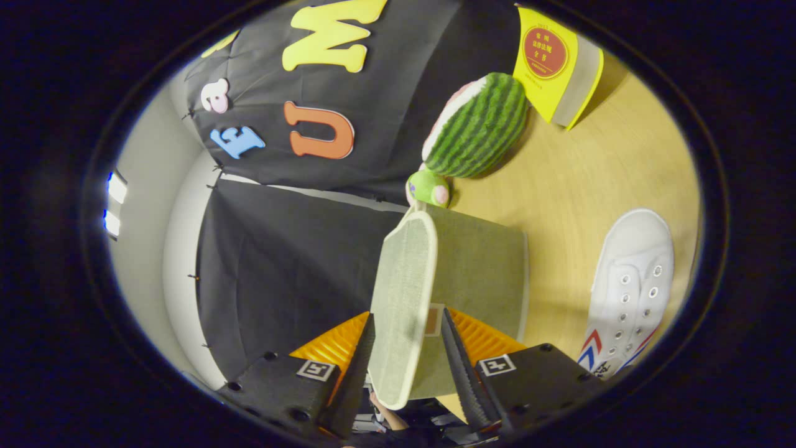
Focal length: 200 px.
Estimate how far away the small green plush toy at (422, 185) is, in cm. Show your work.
True span ≈ 12.5 cm
Edge pixels: (406, 182), (451, 191)
Apparent span = √((451 - 406)² + (191 - 182)²) = 46 px
Distance from the camera = focal length × true span / apparent span = 200 × 12.5 / 46 = 54.3 cm
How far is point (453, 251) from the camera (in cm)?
19.7
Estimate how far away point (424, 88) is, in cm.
43.3
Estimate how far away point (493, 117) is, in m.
0.245
